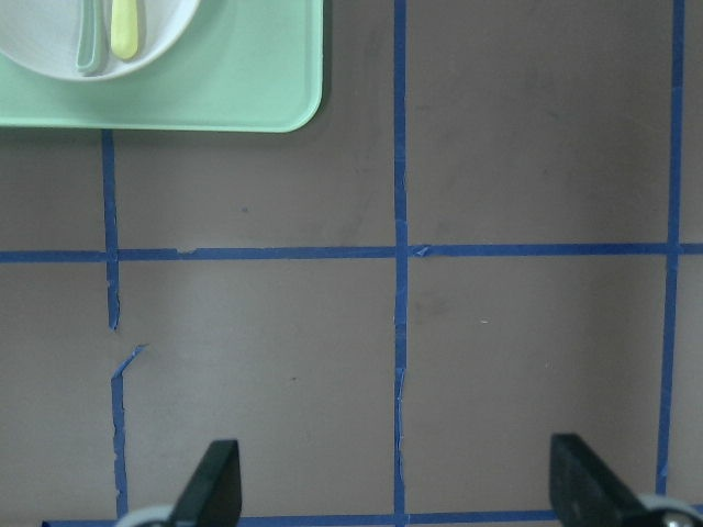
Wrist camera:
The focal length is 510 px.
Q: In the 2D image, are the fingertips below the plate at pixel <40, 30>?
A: Yes.
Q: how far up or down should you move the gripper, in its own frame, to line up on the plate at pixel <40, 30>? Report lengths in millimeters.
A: Go 220 mm up.
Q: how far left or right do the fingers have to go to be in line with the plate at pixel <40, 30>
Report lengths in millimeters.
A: Looks like 267 mm to the left.
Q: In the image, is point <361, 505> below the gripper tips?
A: Yes.
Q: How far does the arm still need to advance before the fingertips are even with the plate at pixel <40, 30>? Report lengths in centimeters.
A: It's 26.9 cm.
